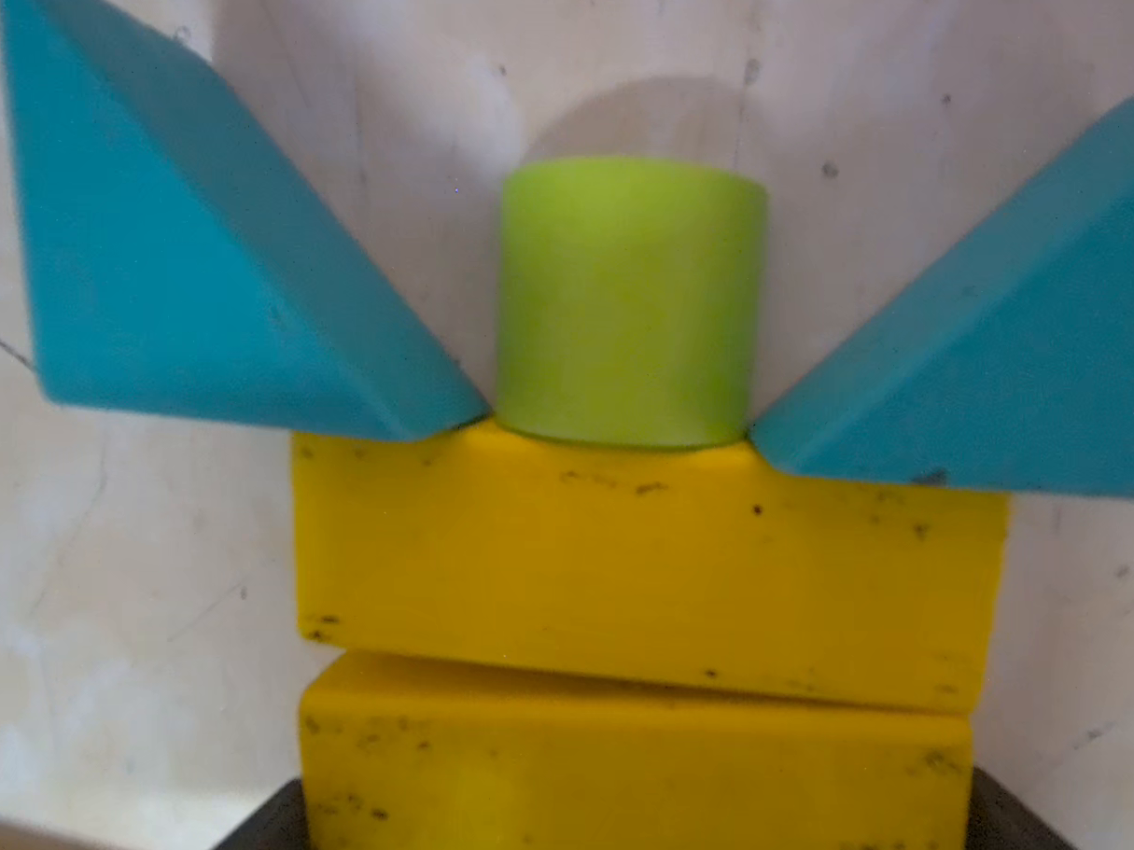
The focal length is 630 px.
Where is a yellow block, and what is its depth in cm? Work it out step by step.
Location: (487, 546)
Edge pixels: (295, 519), (994, 594)
Size in pixels = √((994 - 295)² + (594 - 519)²) = 703 px
True size ≈ 8.9 cm
Depth = focal length · true size / size in pixels = 630 · 8.9 / 703 = 8.0 cm
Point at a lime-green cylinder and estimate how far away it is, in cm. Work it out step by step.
Location: (630, 238)
Edge pixels: (501, 295), (756, 309)
Size in pixels = √((756 - 501)² + (309 - 295)²) = 255 px
True size ≈ 3.2 cm
Depth = focal length · true size / size in pixels = 630 · 3.2 / 255 = 7.9 cm
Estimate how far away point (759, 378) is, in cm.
8.9
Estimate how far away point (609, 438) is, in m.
0.075
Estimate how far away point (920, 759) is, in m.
0.079
